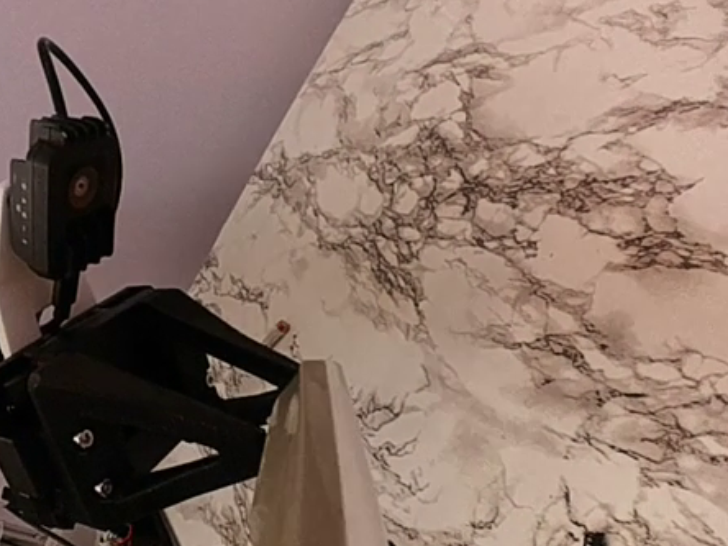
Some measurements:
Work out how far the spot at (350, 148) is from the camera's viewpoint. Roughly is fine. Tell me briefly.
The estimated depth of the spot at (350, 148) from the camera is 54 cm.
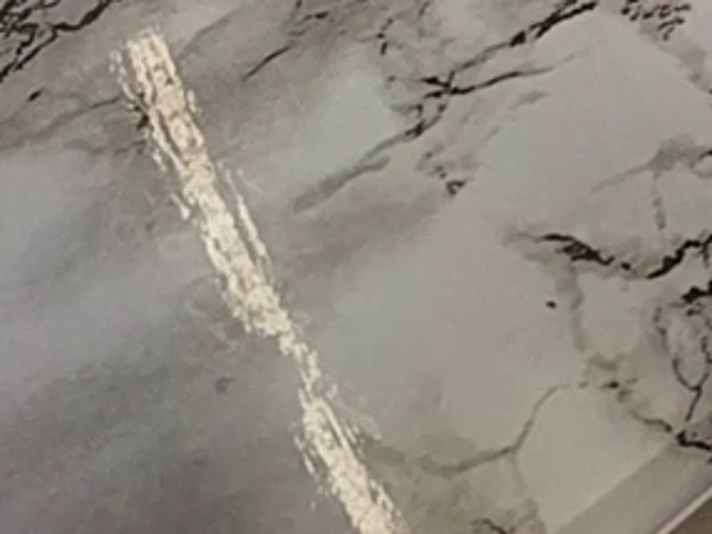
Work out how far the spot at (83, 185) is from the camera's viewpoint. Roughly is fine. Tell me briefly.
The estimated depth of the spot at (83, 185) from the camera is 11 cm.
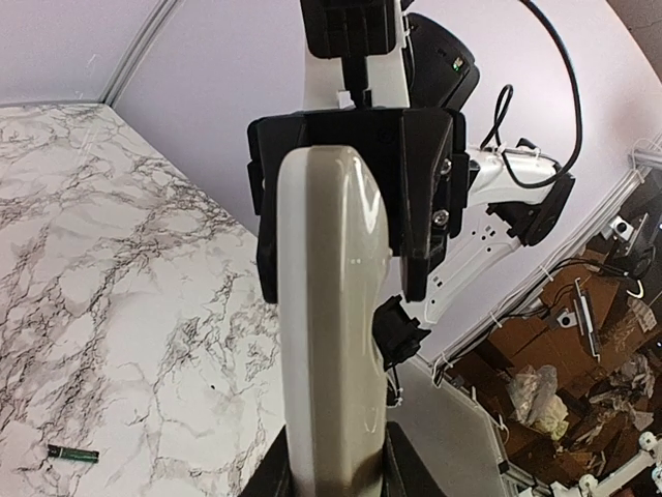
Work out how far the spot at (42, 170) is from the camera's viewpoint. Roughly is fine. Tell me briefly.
The estimated depth of the spot at (42, 170) from the camera is 36 cm.
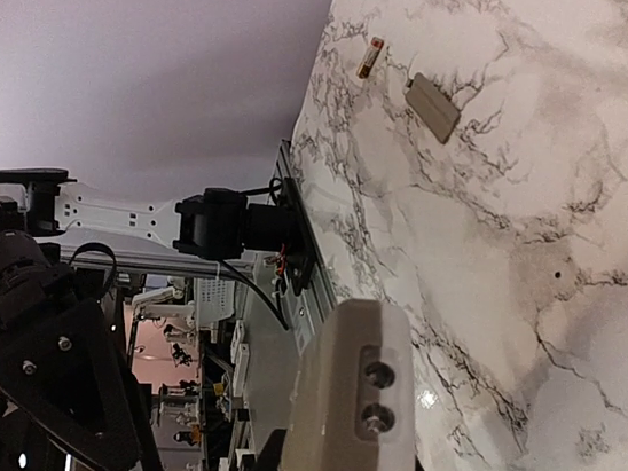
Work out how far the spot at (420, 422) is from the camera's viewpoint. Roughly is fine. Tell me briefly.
The estimated depth of the spot at (420, 422) from the camera is 22 cm.
